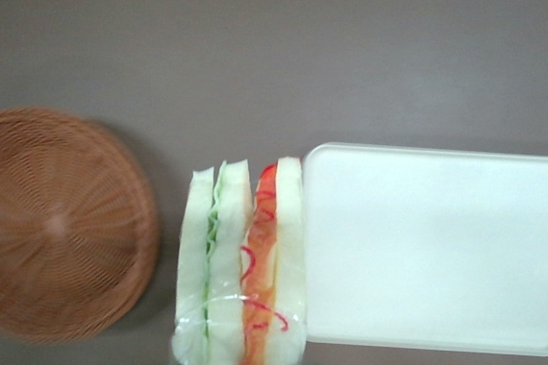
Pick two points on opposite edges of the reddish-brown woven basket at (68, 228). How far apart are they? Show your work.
Real span ≈ 28.2 cm
Edge pixels: (67, 115), (67, 340)
Apparent span = 340 − 115 = 225 px
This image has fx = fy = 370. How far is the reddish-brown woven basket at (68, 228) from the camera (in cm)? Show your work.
Distance from the camera = focal length × real span ÷ apparent span = 370 × 28.2 ÷ 225 = 46.4 cm
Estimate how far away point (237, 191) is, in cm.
16.6
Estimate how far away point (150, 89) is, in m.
0.479
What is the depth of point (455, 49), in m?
0.459
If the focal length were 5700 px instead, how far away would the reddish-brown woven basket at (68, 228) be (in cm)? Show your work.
Distance from the camera = focal length × real span ÷ apparent span = 5700 × 28.2 ÷ 225 = 714.4 cm
